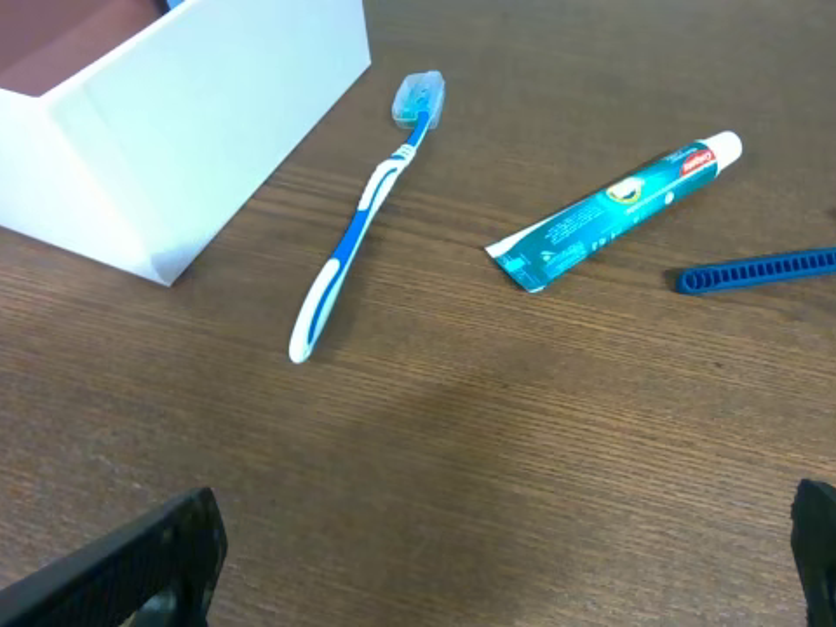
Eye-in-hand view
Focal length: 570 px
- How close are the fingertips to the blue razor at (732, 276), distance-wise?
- 200 millimeters, roughly.
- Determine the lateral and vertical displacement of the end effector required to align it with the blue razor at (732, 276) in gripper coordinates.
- Move the gripper 107 millimeters right and 20 millimeters down.
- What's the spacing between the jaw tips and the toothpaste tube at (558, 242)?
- approx 176 millimeters
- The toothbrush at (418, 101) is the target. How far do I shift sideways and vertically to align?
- That's 43 millimeters left and 47 millimeters up.
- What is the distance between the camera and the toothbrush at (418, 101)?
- About 314 millimeters from the camera.
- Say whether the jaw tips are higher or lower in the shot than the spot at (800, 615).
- The jaw tips are higher in the shot.
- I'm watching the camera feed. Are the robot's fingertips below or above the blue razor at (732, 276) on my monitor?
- In the image, the robot's fingertips are below the blue razor at (732, 276).
